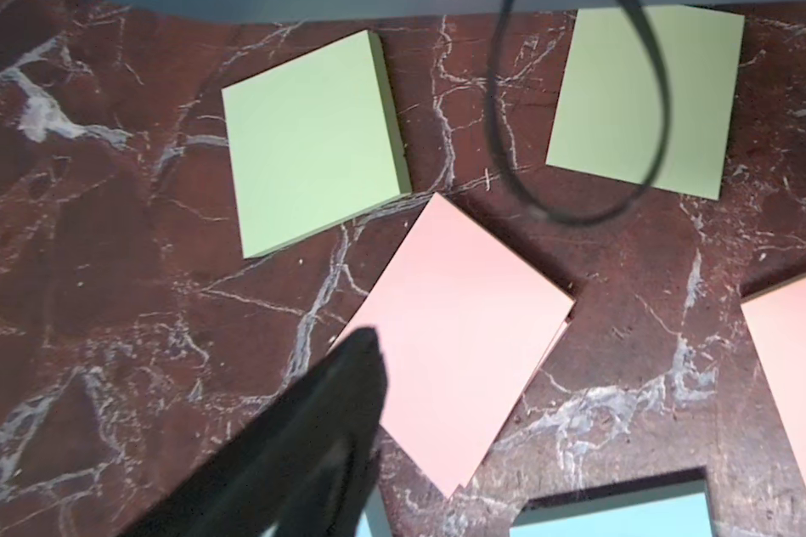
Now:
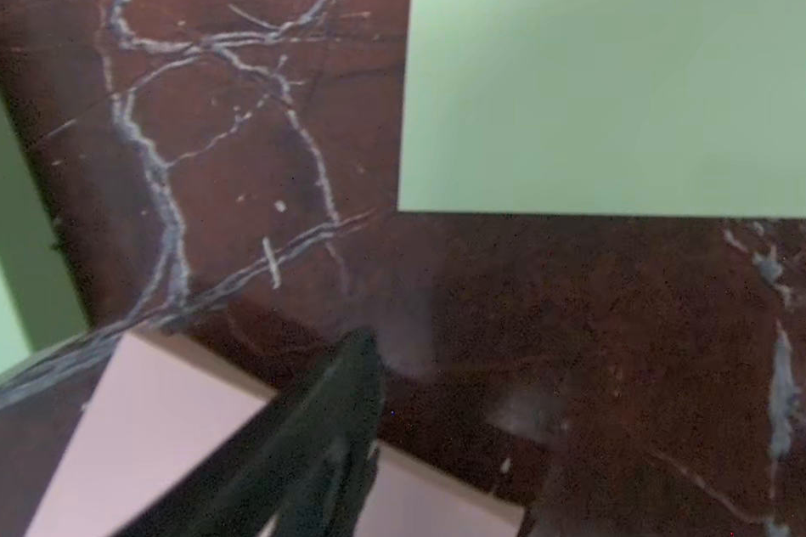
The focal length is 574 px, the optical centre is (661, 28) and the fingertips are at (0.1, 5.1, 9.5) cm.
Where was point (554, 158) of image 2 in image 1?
[611, 155]
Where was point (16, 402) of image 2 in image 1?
[379, 217]
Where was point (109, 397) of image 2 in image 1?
[425, 216]
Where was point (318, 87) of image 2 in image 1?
[517, 108]
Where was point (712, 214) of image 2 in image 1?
[674, 191]
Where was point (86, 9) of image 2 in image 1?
[428, 58]
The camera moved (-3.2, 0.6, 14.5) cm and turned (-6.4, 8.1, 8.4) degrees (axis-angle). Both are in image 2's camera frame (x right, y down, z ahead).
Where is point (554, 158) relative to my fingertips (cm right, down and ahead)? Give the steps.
Same point in image 1: (611, 155)
Lens distortion: small, but non-square pixels can throw off triangulation
Depth: about 11.2 cm
Right of the camera = (x - centre x) * depth / focal length = (554 - 661) * 11.2 / 574 = -2.1 cm
Down from the camera = (y - centre y) * depth / focal length = (158 - 28) * 11.2 / 574 = 2.5 cm
Offset = (right, down, depth) - fingertips = (-2.1, 2.5, 11.2) - (0.1, 5.1, 9.5) = (-2.2, -2.6, 1.7) cm
Between the fingers? no
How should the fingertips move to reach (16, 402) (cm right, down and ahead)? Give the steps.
Same point in image 1: (379, 217)
Lens distortion: small
Corrected for the turn = (379, 217) rotated by (6.4, -8.1, -8.4) degrees = (311, 207)
Disparity in x = 311 - 16 = 295 px
Pixels from centre = 311 - 661 = -350 px
Depth = (focal length * move right - pixels from centre * move ahead) / disparity = (574 * (-3.2) - (-350) * 14.5) / 295 = (-1836.8 - (-5075)) / 295 = 3238.2 / 295 = 11.0 cm
Right of the camera: about -12.4 cm
Down from the camera: about 6.7 cm
Offset = (right, down, depth) - fingertips = (-12.4, 6.7, 11.0) - (0.1, 5.1, 9.5) = (-12.5, 1.6, 1.5) cm
Between the fingers? no
